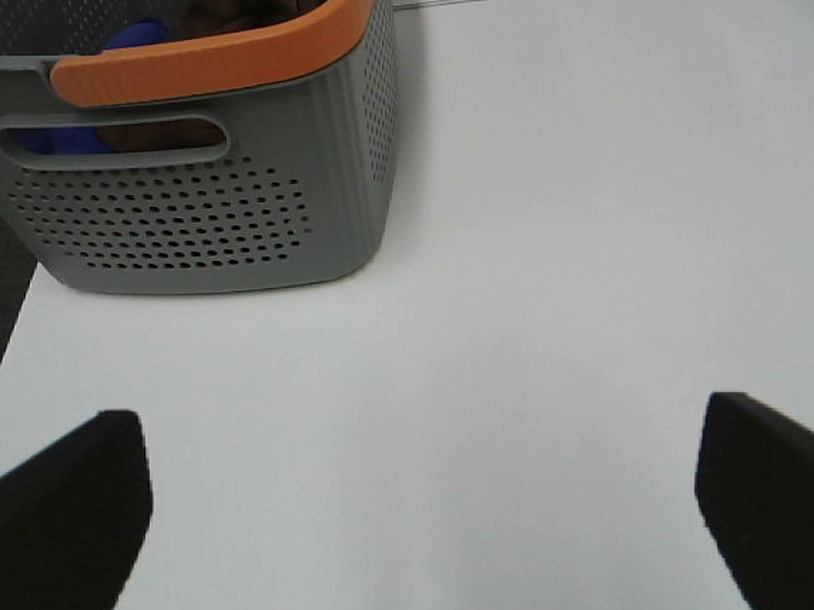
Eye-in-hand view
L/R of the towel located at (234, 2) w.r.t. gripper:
left
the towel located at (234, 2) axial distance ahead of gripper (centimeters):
40
